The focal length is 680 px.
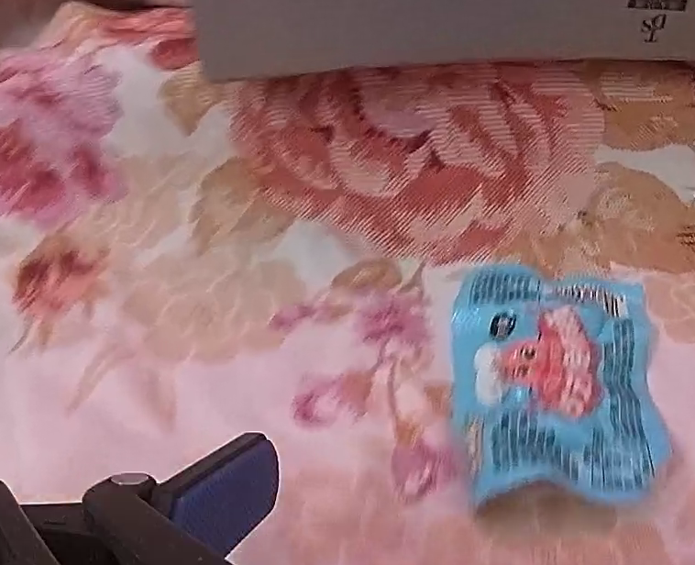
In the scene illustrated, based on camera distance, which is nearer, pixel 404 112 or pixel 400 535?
pixel 400 535

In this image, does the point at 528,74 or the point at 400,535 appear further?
the point at 528,74

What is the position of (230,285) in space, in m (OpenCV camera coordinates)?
(-0.042, 0.001, 0.244)

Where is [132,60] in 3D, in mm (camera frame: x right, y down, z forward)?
(-94, -91, 269)

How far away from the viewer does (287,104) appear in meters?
0.259

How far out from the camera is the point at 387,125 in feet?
0.846

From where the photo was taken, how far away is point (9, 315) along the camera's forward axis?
0.237m

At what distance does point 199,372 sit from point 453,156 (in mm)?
124

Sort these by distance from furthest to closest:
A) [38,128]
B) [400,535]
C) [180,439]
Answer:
[38,128] > [180,439] > [400,535]

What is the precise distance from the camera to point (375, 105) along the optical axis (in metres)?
0.257

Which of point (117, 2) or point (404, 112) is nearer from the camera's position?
point (404, 112)

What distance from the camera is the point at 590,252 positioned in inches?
9.38

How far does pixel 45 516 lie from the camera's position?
0.092 m

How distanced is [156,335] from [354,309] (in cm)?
6.9

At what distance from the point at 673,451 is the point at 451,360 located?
0.237 feet

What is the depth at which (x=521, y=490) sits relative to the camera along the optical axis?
174 millimetres

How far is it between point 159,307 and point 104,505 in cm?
15.0

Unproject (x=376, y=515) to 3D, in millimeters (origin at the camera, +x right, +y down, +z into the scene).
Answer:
(6, 61, 174)

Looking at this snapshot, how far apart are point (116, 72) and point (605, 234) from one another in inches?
8.20

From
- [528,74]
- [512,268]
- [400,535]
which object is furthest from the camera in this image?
[528,74]

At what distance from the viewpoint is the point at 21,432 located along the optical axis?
19.5 cm

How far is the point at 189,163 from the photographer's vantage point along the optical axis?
0.879 ft

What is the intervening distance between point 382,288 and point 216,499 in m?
0.134
